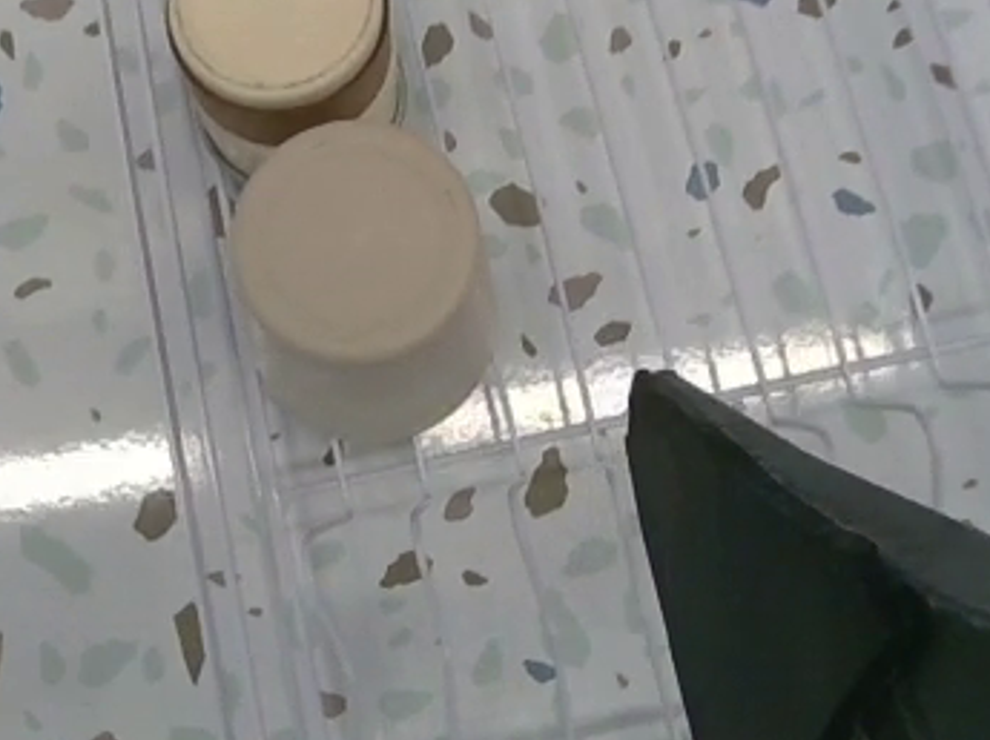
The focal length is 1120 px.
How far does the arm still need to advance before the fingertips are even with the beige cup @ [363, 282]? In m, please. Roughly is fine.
0.08 meters.
